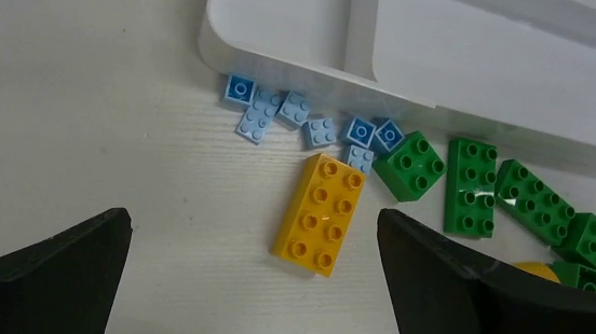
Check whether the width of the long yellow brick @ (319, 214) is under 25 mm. no
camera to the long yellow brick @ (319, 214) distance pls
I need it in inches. From the lens, the long yellow brick @ (319, 214) is about 9.3 in away.
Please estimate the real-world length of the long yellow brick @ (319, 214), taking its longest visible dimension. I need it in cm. Physically, the long yellow brick @ (319, 214) is about 6.2 cm in length.
